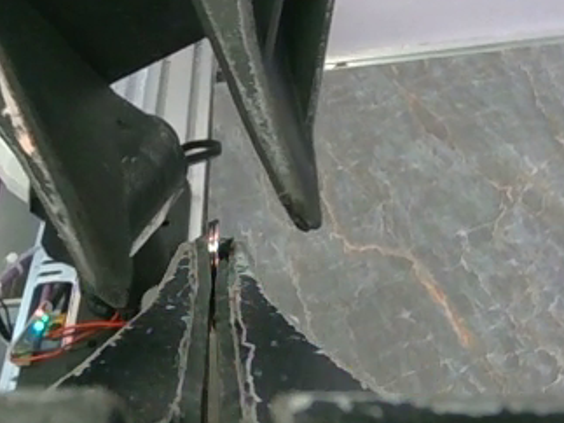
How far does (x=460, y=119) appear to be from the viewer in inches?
23.90

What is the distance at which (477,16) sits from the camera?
2.410 ft

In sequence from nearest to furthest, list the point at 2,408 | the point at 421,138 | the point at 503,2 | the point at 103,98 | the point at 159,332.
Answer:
the point at 2,408
the point at 159,332
the point at 103,98
the point at 421,138
the point at 503,2

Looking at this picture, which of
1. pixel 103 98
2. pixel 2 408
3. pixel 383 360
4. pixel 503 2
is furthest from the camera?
pixel 503 2

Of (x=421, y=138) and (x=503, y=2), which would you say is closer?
(x=421, y=138)

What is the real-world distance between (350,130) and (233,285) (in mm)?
505

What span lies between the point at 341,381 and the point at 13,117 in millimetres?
117

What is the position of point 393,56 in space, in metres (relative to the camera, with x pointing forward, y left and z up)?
(0.674, -0.098, 0.138)

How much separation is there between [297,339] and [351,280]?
41.9cm

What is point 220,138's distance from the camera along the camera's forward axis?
0.623 m

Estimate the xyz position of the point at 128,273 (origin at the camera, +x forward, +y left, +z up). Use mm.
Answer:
(182, 37, -15)

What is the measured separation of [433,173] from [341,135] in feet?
0.271

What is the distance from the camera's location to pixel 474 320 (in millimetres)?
482

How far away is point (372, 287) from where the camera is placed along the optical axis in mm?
506

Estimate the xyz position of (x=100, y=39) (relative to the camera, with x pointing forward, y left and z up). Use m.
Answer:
(0.210, 0.052, 0.049)

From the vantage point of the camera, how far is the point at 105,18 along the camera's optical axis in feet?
0.670

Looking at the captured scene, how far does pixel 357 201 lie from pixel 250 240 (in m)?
0.083

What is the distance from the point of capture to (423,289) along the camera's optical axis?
19.76 inches

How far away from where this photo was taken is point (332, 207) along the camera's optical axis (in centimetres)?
55.8

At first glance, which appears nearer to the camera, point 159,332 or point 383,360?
point 159,332

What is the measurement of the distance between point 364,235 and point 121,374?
0.461 m

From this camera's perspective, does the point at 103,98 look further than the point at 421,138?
No

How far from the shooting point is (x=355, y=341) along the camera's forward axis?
480mm
